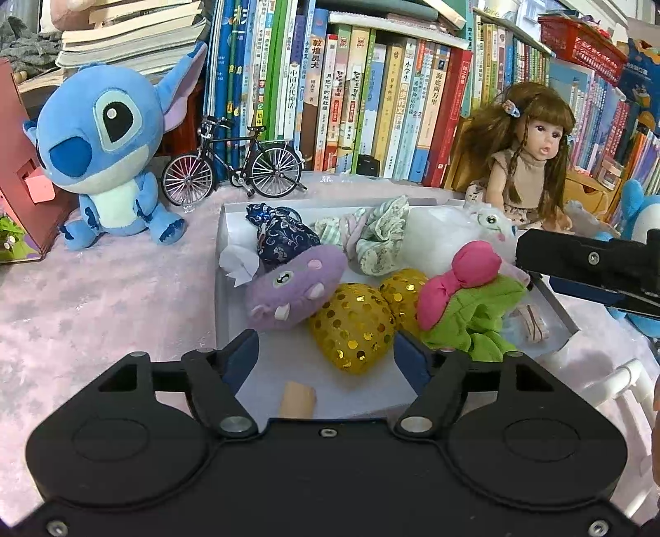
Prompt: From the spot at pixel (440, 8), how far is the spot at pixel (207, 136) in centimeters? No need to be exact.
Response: 36 centimeters

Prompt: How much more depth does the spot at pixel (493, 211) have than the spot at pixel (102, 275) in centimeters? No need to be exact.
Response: 6 centimeters

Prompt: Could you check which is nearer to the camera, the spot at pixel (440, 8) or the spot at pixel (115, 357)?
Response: the spot at pixel (115, 357)

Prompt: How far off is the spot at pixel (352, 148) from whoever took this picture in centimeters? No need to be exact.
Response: 44 centimeters

